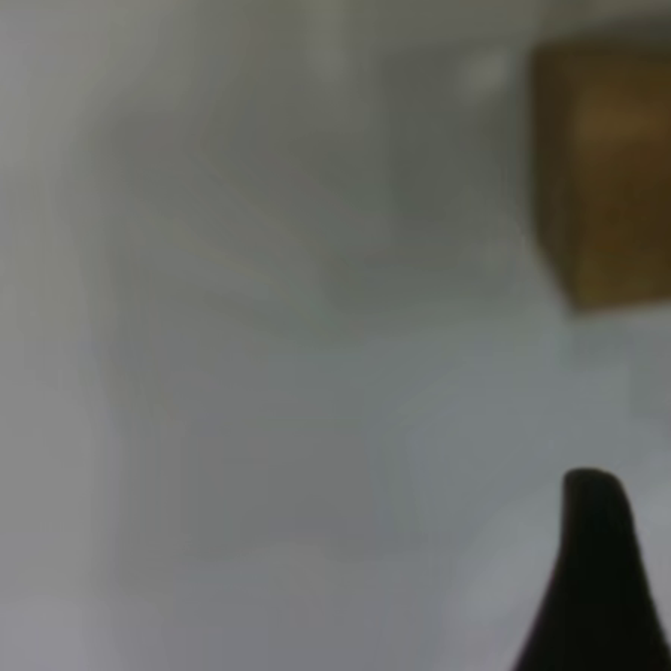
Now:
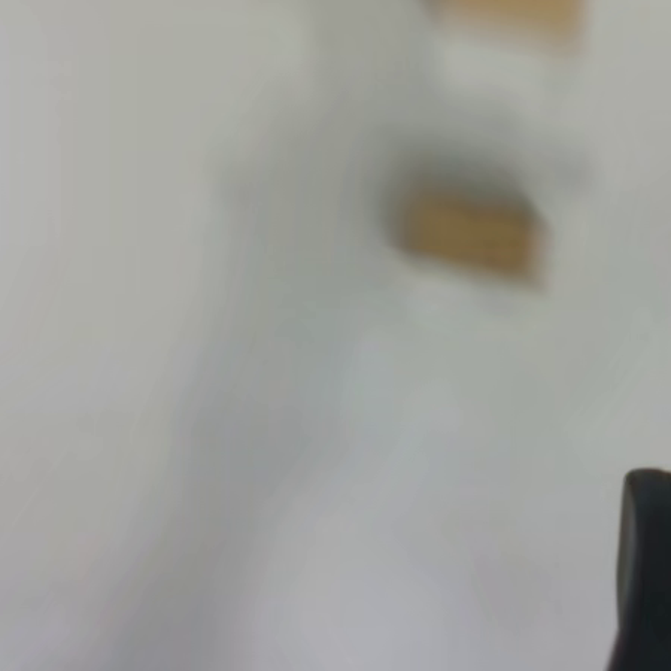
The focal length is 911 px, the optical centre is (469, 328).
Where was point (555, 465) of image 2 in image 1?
out of view
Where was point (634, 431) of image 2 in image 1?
out of view
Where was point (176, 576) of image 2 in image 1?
out of view
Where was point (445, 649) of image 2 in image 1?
out of view
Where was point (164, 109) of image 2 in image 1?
out of view
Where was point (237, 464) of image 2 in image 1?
out of view
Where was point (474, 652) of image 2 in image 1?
out of view
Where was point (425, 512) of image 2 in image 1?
out of view
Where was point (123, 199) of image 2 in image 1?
out of view
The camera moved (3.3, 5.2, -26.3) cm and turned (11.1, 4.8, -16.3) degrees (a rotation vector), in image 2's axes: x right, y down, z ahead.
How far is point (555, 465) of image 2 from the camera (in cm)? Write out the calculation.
Match in image 1: out of view, so can't triangulate
Estimated depth ≈ 45.7 cm
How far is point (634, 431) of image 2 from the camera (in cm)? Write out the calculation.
Match in image 1: out of view, so can't triangulate
Estimated depth ≈ 45.6 cm
